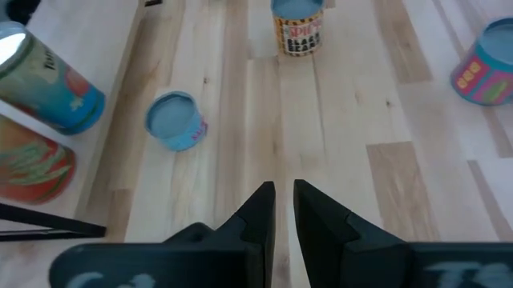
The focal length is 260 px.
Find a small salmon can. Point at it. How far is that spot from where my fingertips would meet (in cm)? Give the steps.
Where the fingertips would meet: at (283, 192), depth ~ 11.0 cm
Small salmon can: at (177, 126), depth ~ 30.3 cm
Ahead = object depth - fingertip depth = 30.3 - 11.0 = 19.3 cm
Right of the fingertips ~ -10.5 cm
Down from the fingertips ~ -4.2 cm
Total distance = sqrt(ahead**2 + right**2 + down**2) = sqrt(19.3**2 + (-10.5)**2 + (-4.2)**2) = 22.4 cm
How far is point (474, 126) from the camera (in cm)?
27.0
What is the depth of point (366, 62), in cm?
32.9
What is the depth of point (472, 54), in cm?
25.8
